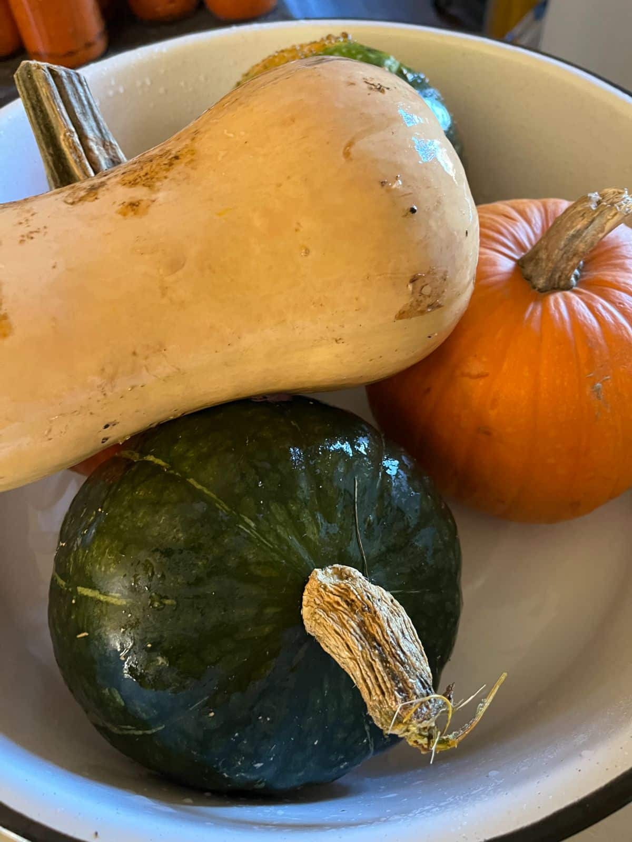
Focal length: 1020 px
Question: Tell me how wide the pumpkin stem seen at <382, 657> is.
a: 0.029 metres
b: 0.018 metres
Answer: a

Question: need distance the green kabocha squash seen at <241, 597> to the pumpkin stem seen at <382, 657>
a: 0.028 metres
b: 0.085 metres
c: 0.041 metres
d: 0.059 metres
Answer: d

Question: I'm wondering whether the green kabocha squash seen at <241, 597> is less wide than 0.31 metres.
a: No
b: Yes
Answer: b

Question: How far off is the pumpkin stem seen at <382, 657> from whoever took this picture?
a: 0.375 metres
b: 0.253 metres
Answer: a

